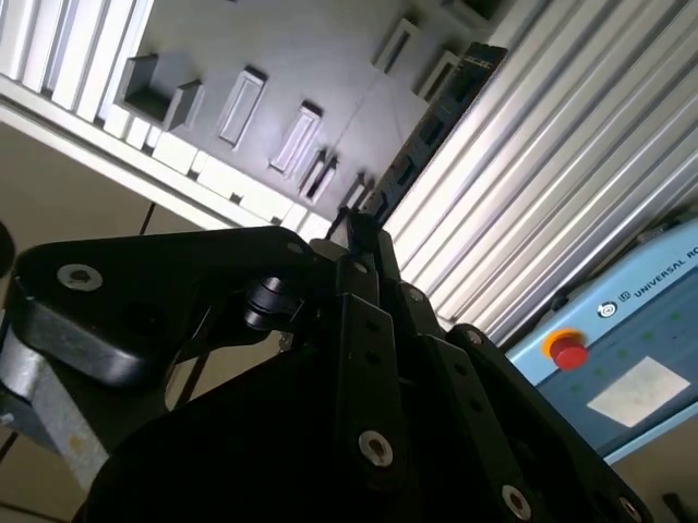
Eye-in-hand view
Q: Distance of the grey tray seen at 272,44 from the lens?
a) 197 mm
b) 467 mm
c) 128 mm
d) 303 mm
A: d
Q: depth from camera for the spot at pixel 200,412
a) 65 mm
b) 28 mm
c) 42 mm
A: a
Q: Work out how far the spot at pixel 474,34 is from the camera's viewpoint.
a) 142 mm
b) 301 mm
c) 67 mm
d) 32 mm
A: b
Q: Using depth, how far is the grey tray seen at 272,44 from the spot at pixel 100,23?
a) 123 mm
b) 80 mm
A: a
